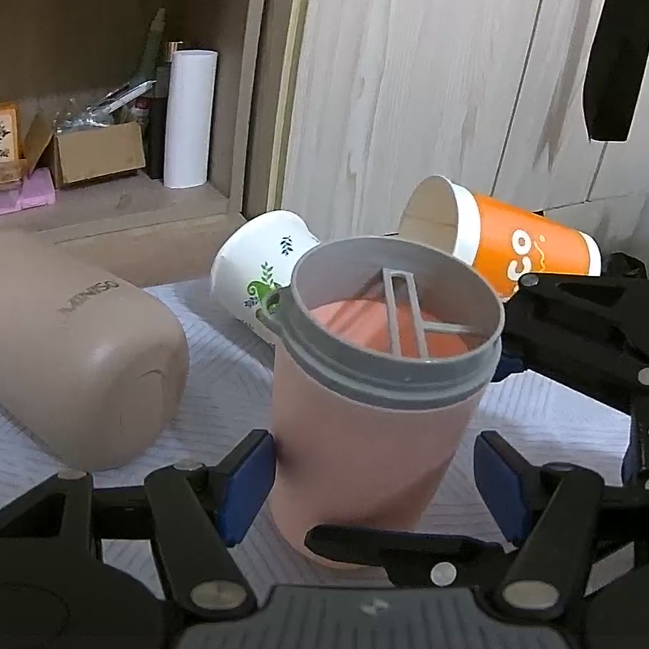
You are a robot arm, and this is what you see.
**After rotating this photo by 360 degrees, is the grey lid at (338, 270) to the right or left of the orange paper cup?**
Left

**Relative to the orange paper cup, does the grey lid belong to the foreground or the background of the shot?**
The foreground

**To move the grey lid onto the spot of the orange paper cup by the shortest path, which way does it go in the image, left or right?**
Right

